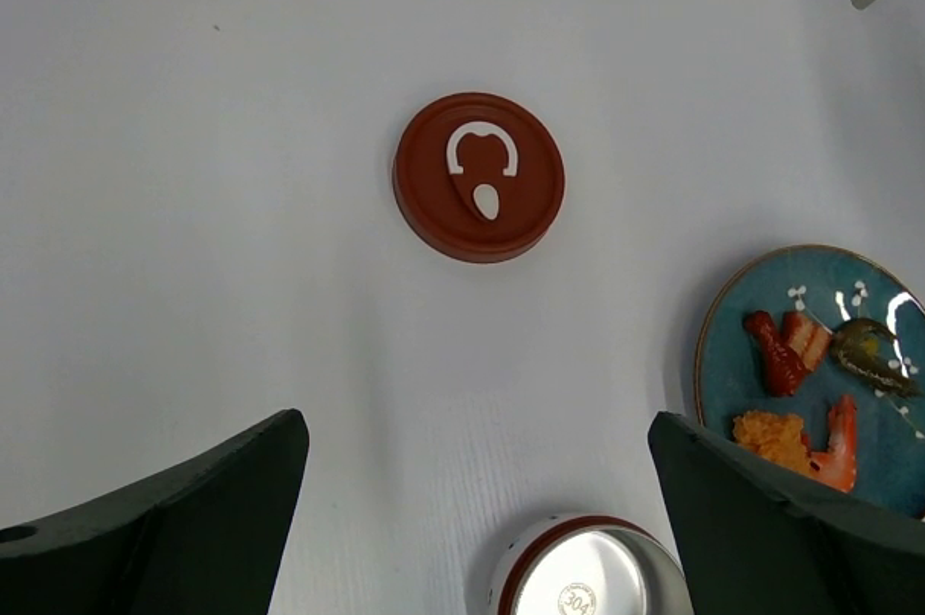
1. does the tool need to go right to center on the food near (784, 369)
Yes
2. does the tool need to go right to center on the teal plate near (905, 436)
Yes
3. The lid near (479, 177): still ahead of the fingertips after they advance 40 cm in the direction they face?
No
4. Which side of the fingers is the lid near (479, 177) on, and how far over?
0.7 cm to the left
